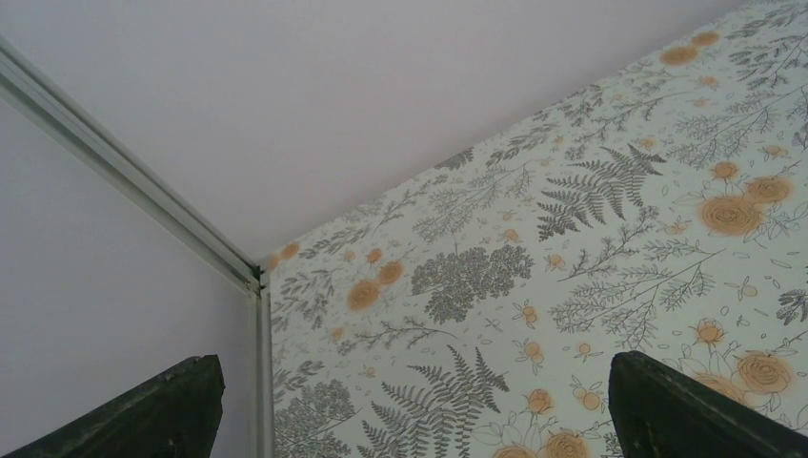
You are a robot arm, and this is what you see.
1. How far does the hand have to reach forward to get level with the floral cloth located at <598, 238>? Reply in plain English.
289 mm.
2. What direction, left or right, puts the gripper in line with the floral cloth located at <598, 238>? Reply in plain English.
Right, I think.
